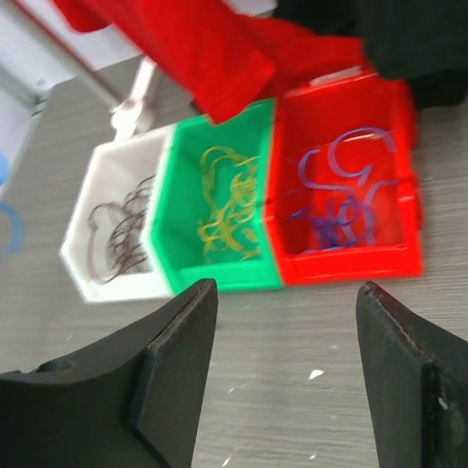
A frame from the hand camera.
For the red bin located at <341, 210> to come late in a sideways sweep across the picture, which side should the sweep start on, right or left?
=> left
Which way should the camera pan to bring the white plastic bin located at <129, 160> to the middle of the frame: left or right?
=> left
